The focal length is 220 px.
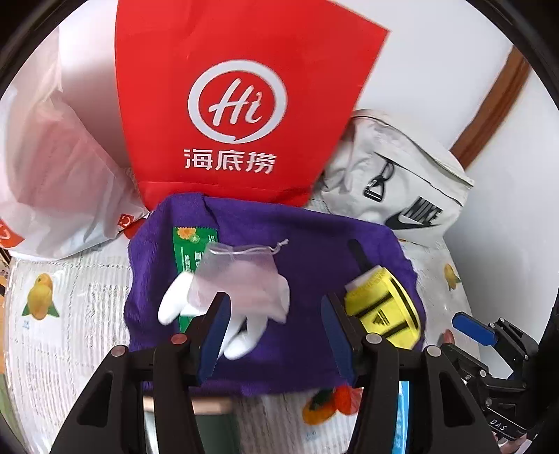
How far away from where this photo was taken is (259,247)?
10.04 inches

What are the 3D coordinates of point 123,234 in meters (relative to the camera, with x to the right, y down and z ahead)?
(-0.195, -0.011, 0.224)

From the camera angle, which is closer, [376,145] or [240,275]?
[240,275]

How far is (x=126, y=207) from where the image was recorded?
227mm

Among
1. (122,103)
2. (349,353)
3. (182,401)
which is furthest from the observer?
(122,103)

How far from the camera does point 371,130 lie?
244 millimetres

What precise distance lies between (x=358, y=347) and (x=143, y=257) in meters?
0.202

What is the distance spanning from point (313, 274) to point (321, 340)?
84 mm

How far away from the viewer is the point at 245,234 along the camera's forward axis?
0.267 metres

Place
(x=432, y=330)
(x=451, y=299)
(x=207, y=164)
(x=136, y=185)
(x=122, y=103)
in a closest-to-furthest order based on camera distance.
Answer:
(x=122, y=103) < (x=207, y=164) < (x=136, y=185) < (x=432, y=330) < (x=451, y=299)

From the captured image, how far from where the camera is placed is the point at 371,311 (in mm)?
214

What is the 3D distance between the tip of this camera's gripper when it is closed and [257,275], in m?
0.083

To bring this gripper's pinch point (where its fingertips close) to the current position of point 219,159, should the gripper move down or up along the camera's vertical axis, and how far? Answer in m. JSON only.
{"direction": "up", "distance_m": 0.120}

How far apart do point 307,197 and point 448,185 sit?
10.59 inches

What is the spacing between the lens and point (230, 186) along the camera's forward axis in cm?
23.9

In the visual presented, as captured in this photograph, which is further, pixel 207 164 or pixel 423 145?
pixel 423 145

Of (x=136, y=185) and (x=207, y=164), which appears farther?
(x=136, y=185)

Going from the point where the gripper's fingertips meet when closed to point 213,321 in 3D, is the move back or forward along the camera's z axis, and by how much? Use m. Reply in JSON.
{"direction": "back", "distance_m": 0.042}

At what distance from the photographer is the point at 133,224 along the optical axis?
23.4 cm

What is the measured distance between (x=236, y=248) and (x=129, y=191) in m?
0.165

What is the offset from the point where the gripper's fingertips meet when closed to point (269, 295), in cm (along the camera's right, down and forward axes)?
(-0.5, 1.6, 6.8)

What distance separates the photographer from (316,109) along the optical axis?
16.8 cm

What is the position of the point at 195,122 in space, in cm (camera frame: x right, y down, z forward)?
(-7.2, -10.7, 16.1)

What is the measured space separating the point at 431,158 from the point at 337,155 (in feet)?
0.524

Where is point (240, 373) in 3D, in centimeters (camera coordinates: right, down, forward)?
(-3.4, 12.7, 18.0)

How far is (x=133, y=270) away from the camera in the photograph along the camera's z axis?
184 mm

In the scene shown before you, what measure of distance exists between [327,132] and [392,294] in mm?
184
